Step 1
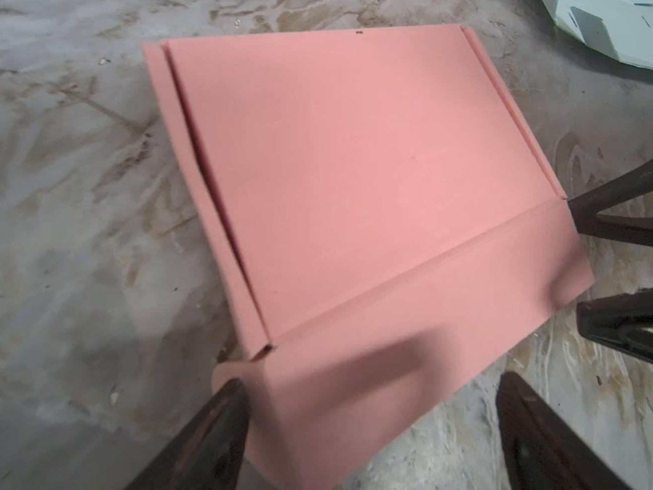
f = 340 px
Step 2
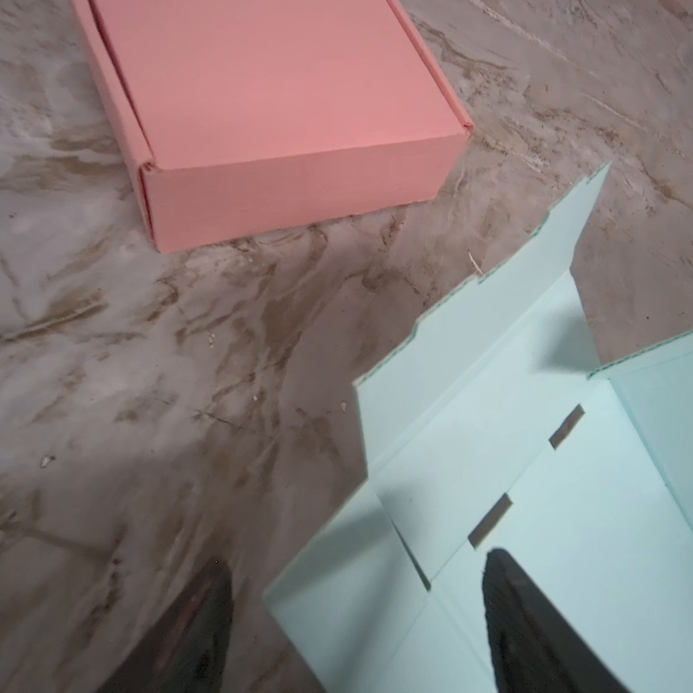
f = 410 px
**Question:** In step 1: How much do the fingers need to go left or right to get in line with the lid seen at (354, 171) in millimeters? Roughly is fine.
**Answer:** It comes to 5 mm left.

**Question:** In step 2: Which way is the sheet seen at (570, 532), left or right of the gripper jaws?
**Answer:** Right, no doubt.

